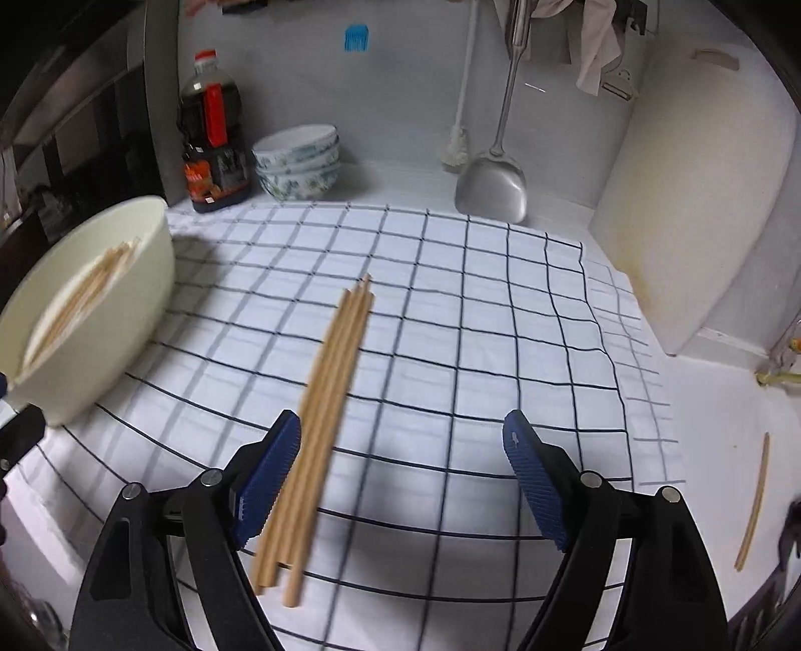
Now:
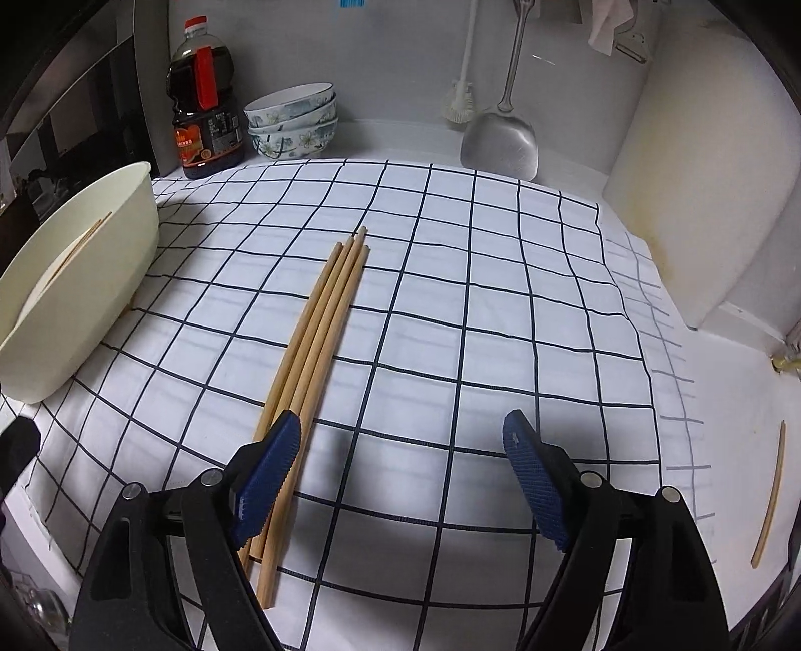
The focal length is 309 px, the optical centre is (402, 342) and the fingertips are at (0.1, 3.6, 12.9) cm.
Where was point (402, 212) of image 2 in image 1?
[402, 258]
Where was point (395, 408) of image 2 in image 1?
[400, 438]
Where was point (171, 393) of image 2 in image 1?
[199, 423]
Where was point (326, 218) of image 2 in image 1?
[333, 264]
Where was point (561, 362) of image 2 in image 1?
[542, 396]
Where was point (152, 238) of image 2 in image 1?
[170, 273]
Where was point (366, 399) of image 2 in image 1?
[376, 431]
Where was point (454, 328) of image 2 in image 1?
[449, 368]
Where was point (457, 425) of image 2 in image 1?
[452, 451]
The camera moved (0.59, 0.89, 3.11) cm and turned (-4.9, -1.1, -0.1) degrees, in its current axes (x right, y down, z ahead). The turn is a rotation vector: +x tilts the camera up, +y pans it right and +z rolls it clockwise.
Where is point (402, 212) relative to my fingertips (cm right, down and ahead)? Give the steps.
In image 1: (402, 258)
Lens distortion: too large to triangulate
Estimated depth ≈ 26.4 cm
Right of the camera ≈ 0.0 cm
Down from the camera ≈ -11.8 cm
Offset = (right, down, depth) − fingertips = (0.0, -11.8, 26.4) − (0.1, 3.6, 12.9) = (-0.1, -15.4, 13.5) cm
Would closing now pinch that exact spot? no
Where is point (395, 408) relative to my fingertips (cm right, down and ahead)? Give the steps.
In image 1: (400, 438)
Lens distortion: small
Corrected for the turn = (400, 438) rotated by (4.9, 1.1, 0.1) degrees = (406, 410)
Parallax in x = 406 − 395 = 11 px
Pixels from centre = 406 − 402 = 4 px
Depth = (focal length × move right − pixels from centre × move ahead) / parallax = (309 × 0.59 − 4 × 3.11) / 11 = (182.31 − 12.44) / 11 = 169.87 / 11 = 15.4 cm
Right of the camera = (x − centre x) × depth / focal length = (395 − 402) × 15.4 / 309 = -0.3 cm
Down from the camera = (y − centre y) × depth / focal length = (408 − 342) × 15.4 / 309 = 3.3 cm
Offset = (right, down, depth) − fingertips = (-0.3, 3.3, 15.4) − (0.1, 3.6, 12.9) = (-0.4, -0.3, 2.5) cm
Would closing now pinch that exact spot? no
